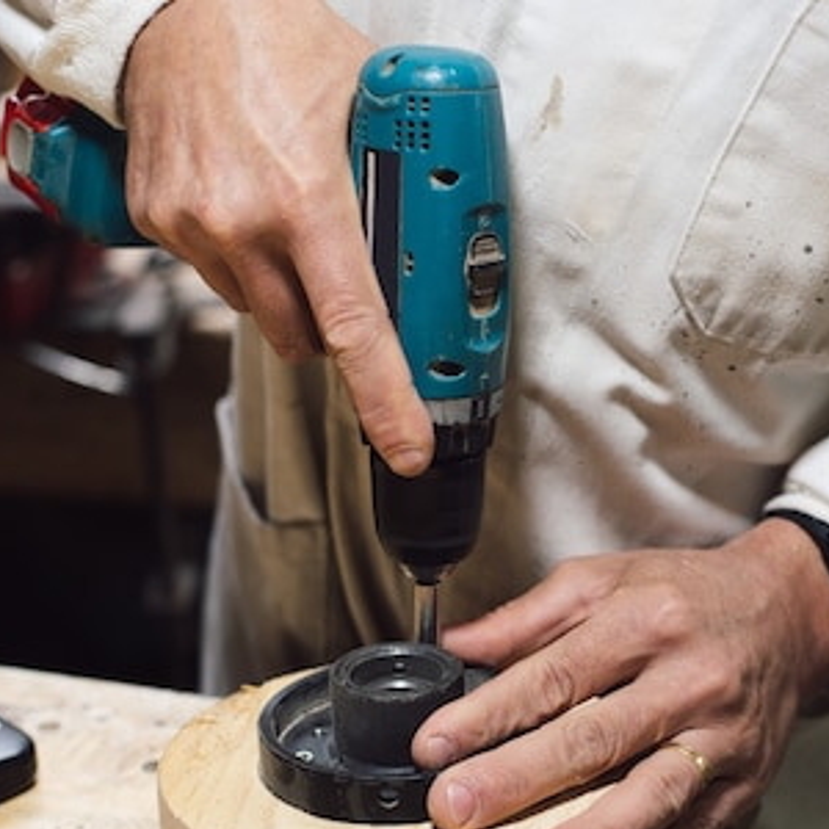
### How far would I have to move to get from the cordless drill at (413,258) to pixel (429,335) in a straight line, in m? No need to be exact.
about 0.03 m

### How far is pixel (675,659) located from pixel (620,368), in m? No need to be exact.
about 0.13 m

### Quick one: depth of the cordless drill, in m? No need to be exact.
about 1.00 m

### Checking: how far is pixel (429,335) from my camera right now, in m? No need to be exact.
about 1.01 m

### What's the distance to pixel (620,368) from the camera position, in m? No need to be exact.
about 1.10 m

